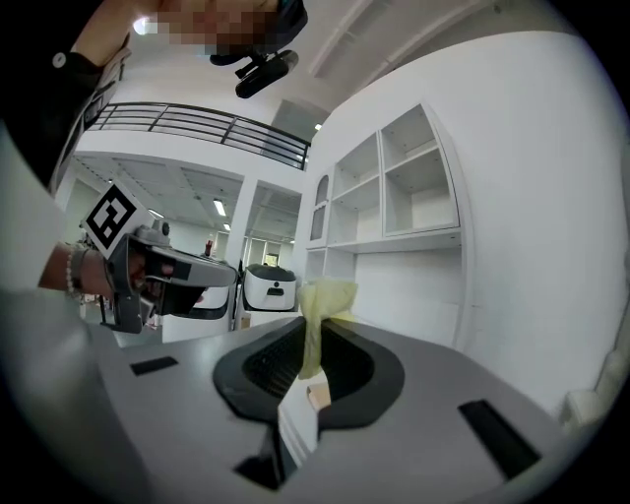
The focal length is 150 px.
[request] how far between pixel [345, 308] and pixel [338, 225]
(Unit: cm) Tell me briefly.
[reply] Close to 90 cm.
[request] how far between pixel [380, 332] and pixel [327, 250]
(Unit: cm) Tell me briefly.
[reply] Close to 84 cm.
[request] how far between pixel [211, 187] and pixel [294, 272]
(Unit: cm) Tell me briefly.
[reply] Close to 284 cm.
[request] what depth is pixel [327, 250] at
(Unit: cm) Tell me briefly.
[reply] It's about 92 cm away.
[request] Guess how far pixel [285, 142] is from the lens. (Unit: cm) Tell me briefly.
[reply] It's roughly 254 cm from the lens.
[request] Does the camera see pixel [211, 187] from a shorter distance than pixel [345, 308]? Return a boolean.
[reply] false
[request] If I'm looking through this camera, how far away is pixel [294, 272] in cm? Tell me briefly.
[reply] Estimated at 205 cm.
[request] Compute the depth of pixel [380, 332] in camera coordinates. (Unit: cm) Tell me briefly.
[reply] Looks like 8 cm.
